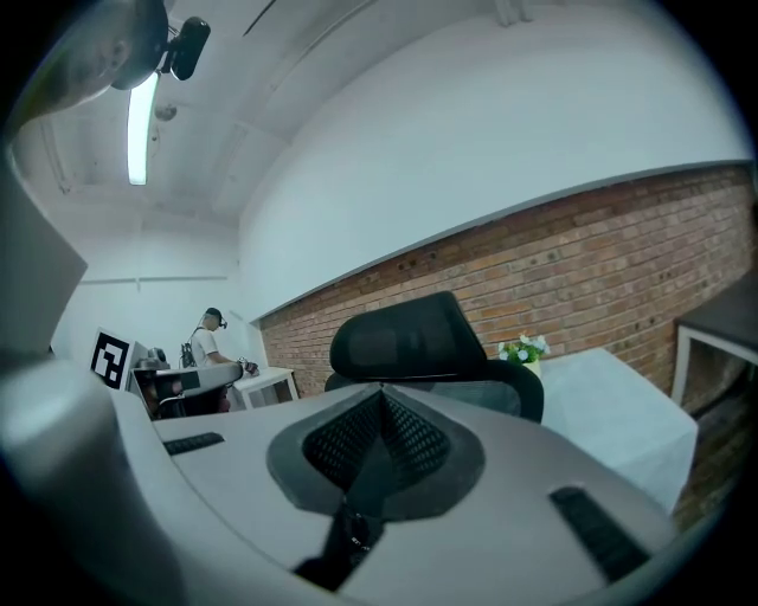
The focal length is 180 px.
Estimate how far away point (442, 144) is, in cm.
64.7
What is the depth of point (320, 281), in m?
1.155
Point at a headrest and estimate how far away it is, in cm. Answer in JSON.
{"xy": [419, 337], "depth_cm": 32.3}
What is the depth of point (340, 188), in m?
1.001
